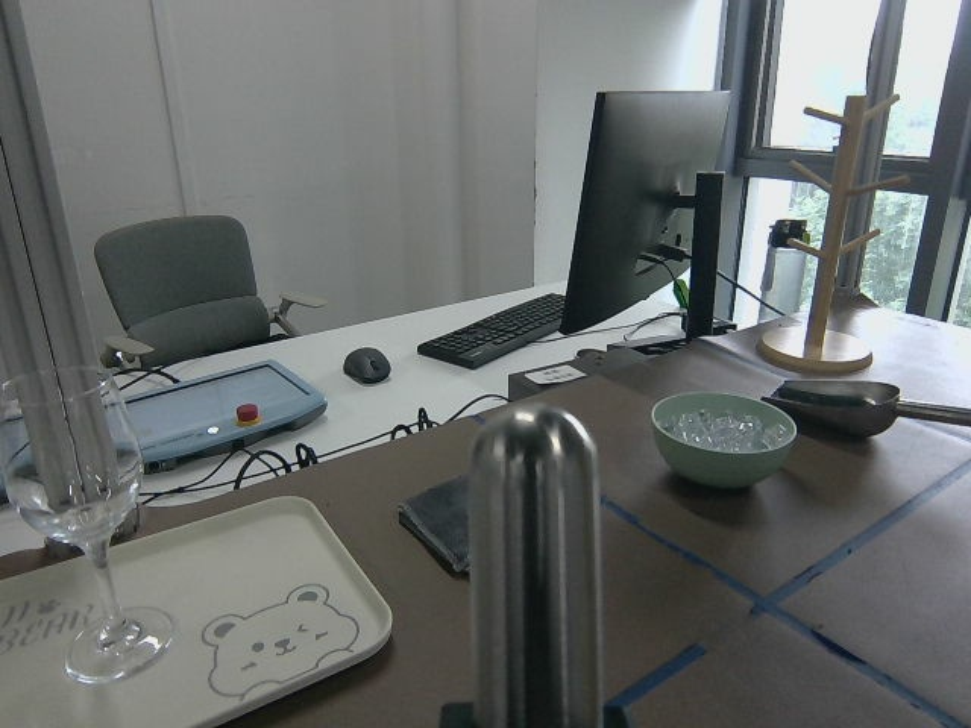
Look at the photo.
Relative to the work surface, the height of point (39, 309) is 20.9 cm.
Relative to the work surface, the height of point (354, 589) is 0.0 cm.
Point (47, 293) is 21.9 cm above the work surface.
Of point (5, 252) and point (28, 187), point (5, 252) is lower.
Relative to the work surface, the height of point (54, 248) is 25.2 cm.
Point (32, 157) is 31.6 cm above the work surface.
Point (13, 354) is 17.8 cm above the work surface.
